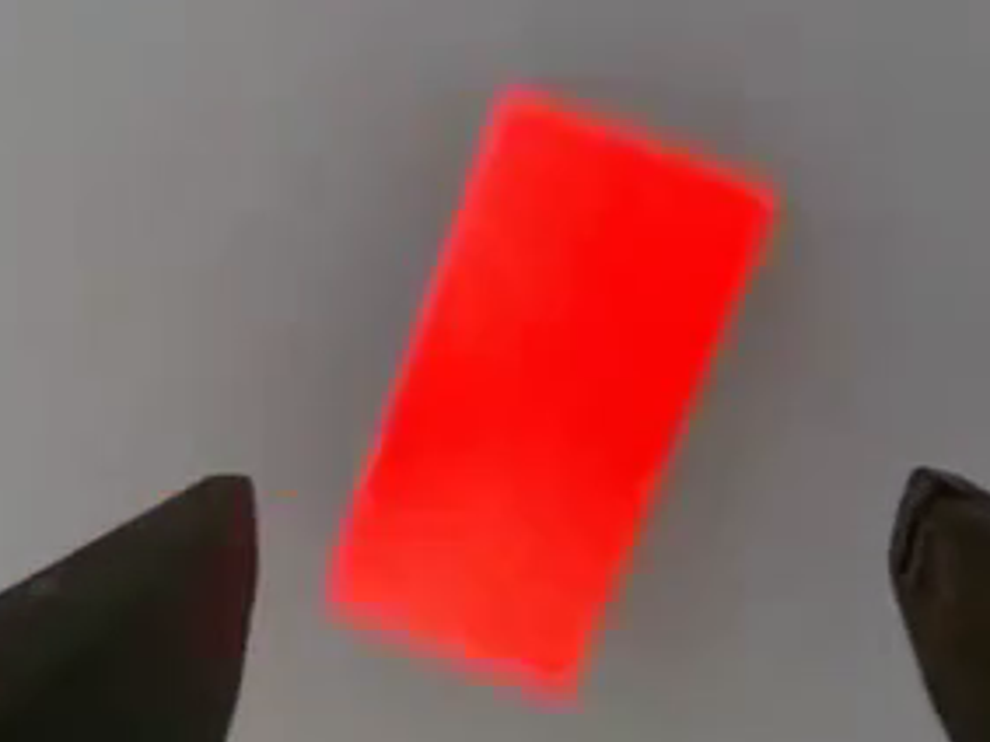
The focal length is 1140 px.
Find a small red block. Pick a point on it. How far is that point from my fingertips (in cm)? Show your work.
Where the fingertips would meet: at (579, 546), depth: about 11.0 cm
Small red block: at (610, 232), depth: about 11.1 cm
Ahead = object depth - fingertip depth = 11.1 - 11.0 = 0.1 cm
Right of the fingertips: about 0.3 cm
Down from the fingertips: about -3.0 cm
Total distance = sqrt(ahead^2 + right^2 + down^2) = sqrt(0.1^2 + 0.3^2 + (-3.0)^2) = 3.0 cm
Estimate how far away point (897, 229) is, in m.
0.120
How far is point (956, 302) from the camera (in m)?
0.121
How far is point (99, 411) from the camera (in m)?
0.133
